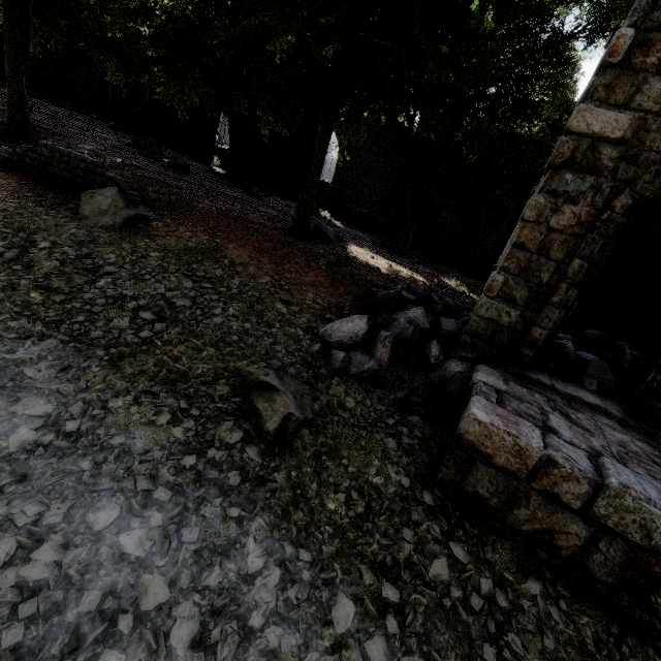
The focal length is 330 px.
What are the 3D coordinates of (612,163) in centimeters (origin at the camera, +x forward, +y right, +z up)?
(462, 395, 233)

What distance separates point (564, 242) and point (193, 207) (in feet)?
29.2

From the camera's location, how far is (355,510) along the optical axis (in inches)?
153

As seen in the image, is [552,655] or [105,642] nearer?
[105,642]

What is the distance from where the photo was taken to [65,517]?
10.1ft

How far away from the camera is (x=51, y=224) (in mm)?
6926

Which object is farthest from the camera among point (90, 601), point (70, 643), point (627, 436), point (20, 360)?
point (627, 436)

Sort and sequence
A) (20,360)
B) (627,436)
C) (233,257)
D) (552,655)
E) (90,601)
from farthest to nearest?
(233,257)
(627,436)
(20,360)
(552,655)
(90,601)

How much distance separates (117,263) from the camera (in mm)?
6434

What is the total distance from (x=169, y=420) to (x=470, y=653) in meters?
3.96

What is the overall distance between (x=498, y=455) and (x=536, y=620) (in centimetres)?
163

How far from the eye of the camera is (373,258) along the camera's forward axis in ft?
37.4

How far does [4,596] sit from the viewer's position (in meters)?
2.56

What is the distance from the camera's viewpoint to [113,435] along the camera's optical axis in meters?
3.81

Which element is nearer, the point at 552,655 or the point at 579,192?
the point at 552,655

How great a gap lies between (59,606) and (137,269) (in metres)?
5.37

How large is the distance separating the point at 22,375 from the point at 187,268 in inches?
137

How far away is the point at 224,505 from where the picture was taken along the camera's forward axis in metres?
3.54

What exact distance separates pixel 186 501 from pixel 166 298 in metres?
3.75

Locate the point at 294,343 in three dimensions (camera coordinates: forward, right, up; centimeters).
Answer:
(597, -64, -23)

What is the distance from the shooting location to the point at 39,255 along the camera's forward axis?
6031mm

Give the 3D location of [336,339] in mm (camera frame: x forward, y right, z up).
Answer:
(6105, 105, -162)

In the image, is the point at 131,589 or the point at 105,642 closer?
the point at 105,642
